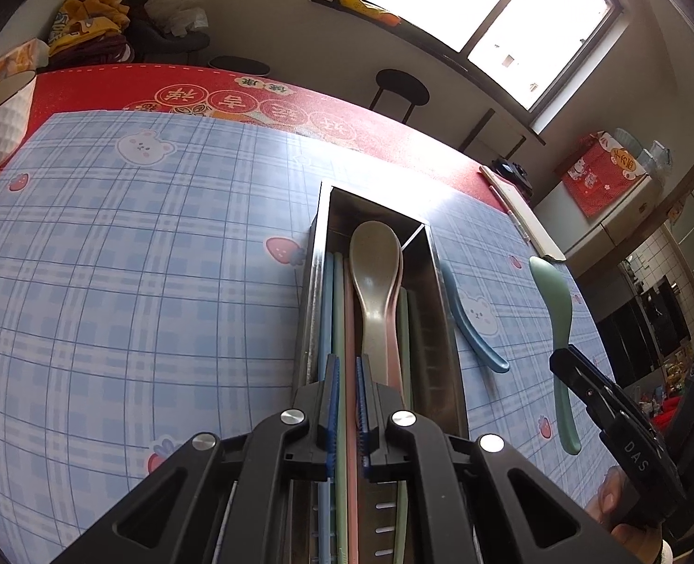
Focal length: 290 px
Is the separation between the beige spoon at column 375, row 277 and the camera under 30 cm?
Yes.
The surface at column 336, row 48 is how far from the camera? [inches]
34.1 in.
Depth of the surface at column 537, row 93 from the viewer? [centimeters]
122.5 cm.
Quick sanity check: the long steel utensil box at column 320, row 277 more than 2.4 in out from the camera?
Yes.
